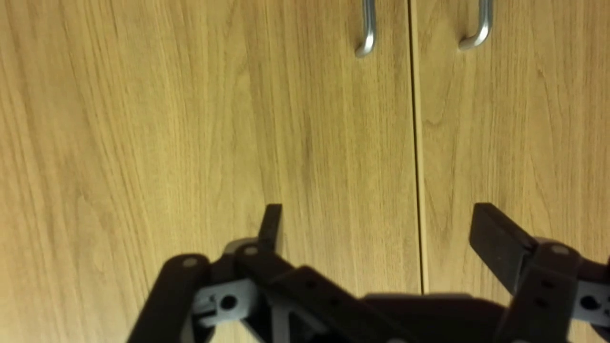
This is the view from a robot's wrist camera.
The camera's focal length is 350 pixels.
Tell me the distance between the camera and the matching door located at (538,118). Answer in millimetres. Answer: approx. 262 millimetres
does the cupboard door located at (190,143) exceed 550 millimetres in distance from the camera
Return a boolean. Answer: false
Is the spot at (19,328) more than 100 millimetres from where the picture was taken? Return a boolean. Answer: true
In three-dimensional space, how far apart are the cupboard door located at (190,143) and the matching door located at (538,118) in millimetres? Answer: approx. 259 millimetres
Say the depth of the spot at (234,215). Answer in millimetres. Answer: approx. 266 millimetres
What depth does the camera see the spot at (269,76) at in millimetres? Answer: approx. 253 millimetres
